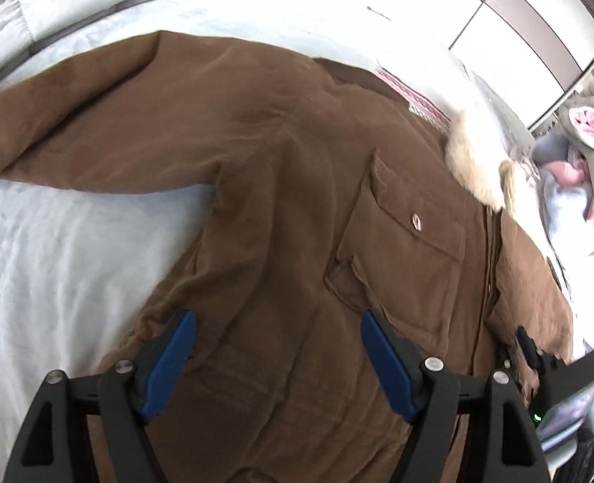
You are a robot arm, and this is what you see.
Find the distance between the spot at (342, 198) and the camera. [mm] 176 mm
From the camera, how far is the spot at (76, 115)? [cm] 14.0 cm
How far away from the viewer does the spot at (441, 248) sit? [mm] 196 mm
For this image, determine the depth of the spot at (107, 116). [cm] 14.8 cm
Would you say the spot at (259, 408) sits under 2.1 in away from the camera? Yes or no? No
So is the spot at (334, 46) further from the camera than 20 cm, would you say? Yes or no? Yes
